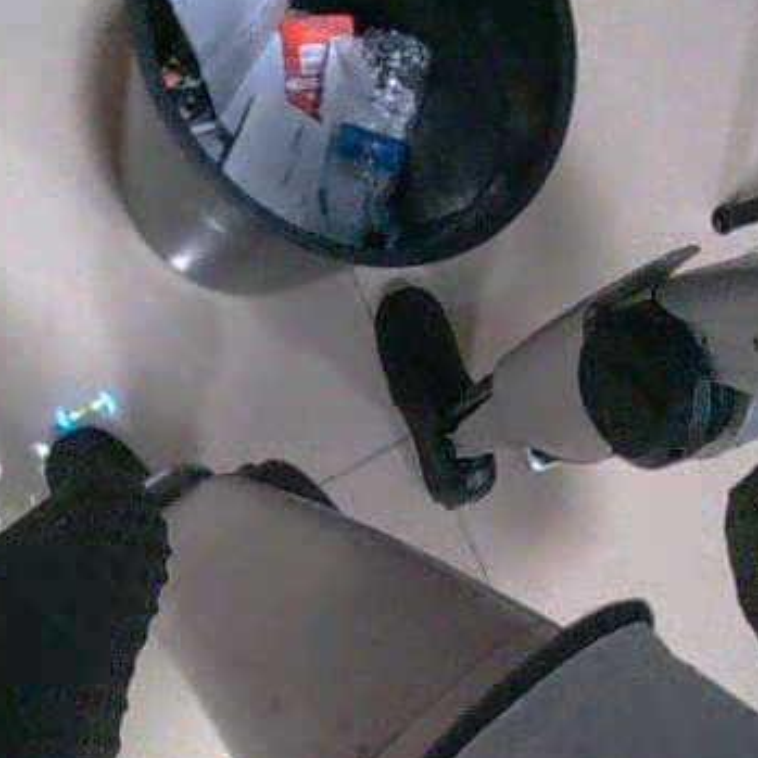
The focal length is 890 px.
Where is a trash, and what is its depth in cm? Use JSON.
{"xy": [307, 33], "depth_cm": 63.5}
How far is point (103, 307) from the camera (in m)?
0.646
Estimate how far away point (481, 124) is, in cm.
58.1
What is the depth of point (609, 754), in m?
0.143
